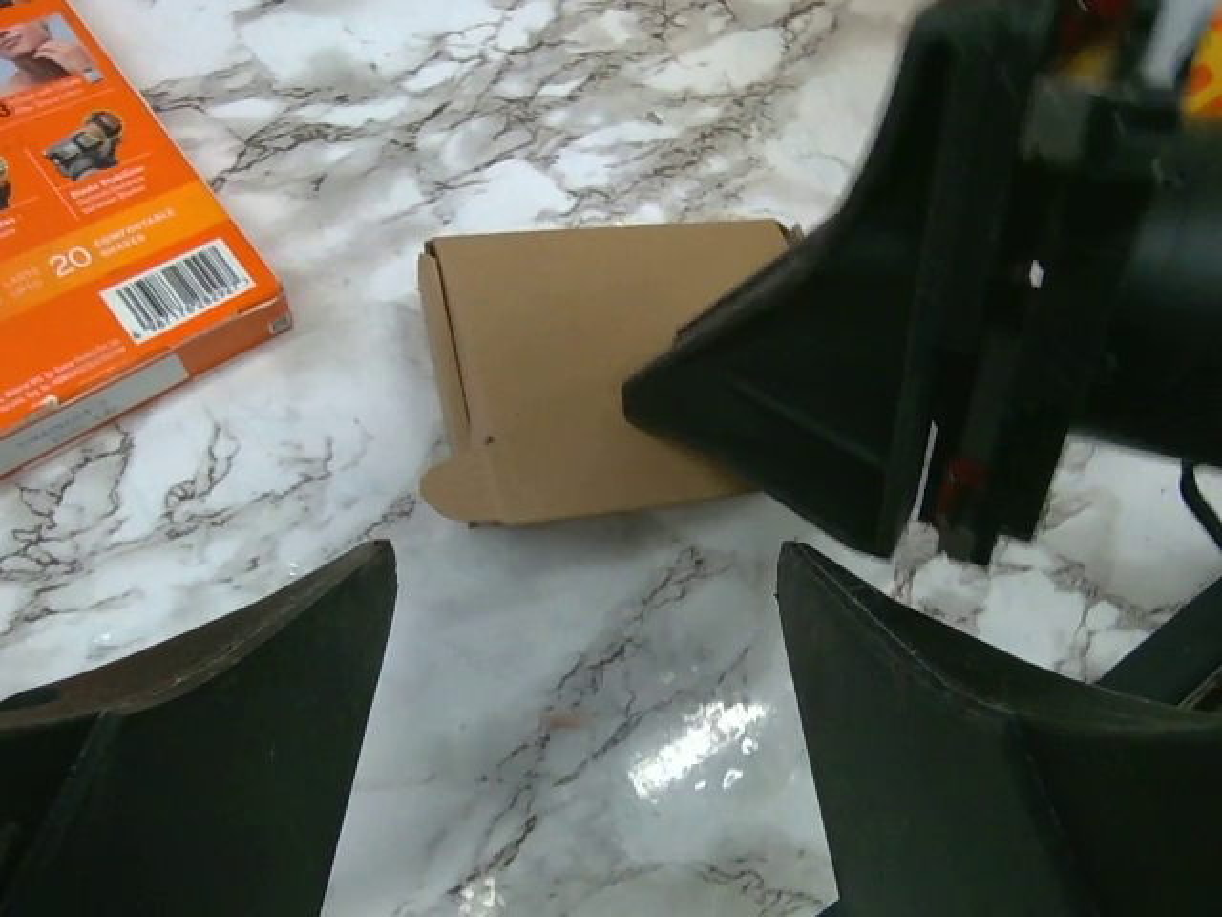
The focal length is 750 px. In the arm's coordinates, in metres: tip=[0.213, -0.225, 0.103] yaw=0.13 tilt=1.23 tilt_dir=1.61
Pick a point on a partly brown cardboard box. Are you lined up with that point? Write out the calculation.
Partly brown cardboard box: at (541, 319)
Spot straight below the gripper: (519, 622)
Error right in the picture ~ -0.004 m
Error up in the picture ~ 0.078 m
Picture right, in the arm's axes = (cos(yaw), sin(yaw)) = (cos(0.13), sin(0.13)) = (0.992, 0.130)
Picture up, in the arm's axes = (-sin(yaw), cos(yaw)) = (-0.130, 0.992)
Move = error right * picture right + error up * picture up = -0.004 * (0.992, 0.130) + 0.078 * (-0.130, 0.992) = (-0.014, 0.077) m
Target = tip + move = (0.213, -0.225) + (-0.014, 0.077) = (0.199, -0.148) m
Length of the move = sqrt((-0.014)**2 + 0.077**2) = 0.078 m
Lined up (within 0.02 m)? 0.078 >= 0.02, so no
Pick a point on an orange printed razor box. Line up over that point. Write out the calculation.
Orange printed razor box: at (134, 285)
Spot straight below the gripper: (519, 622)
Error right in the picture ~ -0.114 m
Error up in the picture ~ 0.083 m
Picture right, in the arm's axes = (cos(yaw), sin(yaw)) = (cos(0.13), sin(0.13)) = (0.992, 0.130)
Picture up, in the arm's axes = (-sin(yaw), cos(yaw)) = (-0.130, 0.992)
Move = error right * picture right + error up * picture up = -0.114 * (0.992, 0.130) + 0.083 * (-0.130, 0.992) = (-0.124, 0.068) m
Target = tip + move = (0.213, -0.225) + (-0.124, 0.068) = (0.089, -0.157) m
Length of the move = sqrt((-0.124)**2 + 0.068**2) = 0.141 m
Lined up before the move (within 0.02 m)? 0.141 >= 0.02, so no
